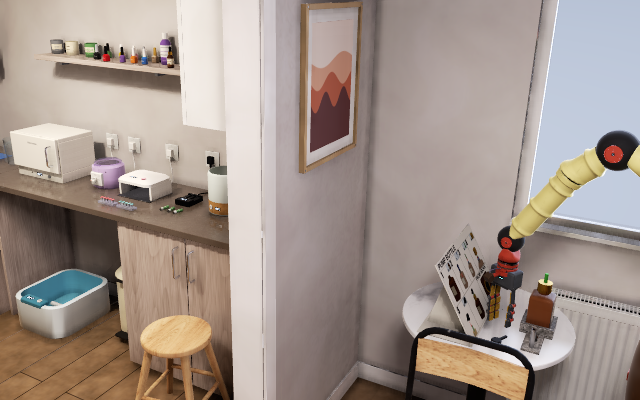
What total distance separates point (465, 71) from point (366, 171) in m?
0.604

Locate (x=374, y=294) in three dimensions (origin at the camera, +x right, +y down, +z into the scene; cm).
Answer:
(25.5, 44.2, 283.6)

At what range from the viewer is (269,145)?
73.53 inches

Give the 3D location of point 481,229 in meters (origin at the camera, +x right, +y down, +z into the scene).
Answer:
(0.665, 0.121, 2.497)

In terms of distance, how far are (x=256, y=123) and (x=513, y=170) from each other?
1.093m

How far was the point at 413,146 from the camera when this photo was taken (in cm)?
252.9

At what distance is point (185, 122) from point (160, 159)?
1202mm

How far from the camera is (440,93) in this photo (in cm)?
241.1

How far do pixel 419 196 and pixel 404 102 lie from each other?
1.324 ft

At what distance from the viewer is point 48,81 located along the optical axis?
11.302ft

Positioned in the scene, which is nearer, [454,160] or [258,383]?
[258,383]

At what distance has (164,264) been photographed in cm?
274.1

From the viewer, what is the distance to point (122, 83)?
3.186 metres

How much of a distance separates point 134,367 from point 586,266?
216.3 cm

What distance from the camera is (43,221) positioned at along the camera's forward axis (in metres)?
3.546

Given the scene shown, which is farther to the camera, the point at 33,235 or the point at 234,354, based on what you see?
the point at 33,235

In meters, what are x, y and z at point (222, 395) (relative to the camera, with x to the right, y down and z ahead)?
(-0.440, 0.883, 2.739)

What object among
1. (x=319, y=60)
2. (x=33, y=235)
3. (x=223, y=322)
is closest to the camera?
(x=319, y=60)

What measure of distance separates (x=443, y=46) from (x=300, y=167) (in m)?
0.777

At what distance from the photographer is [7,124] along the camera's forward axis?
3728mm

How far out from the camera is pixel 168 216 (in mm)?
2766

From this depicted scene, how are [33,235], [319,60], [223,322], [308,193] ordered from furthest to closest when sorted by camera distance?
[33,235], [223,322], [308,193], [319,60]

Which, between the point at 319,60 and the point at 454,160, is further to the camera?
the point at 454,160
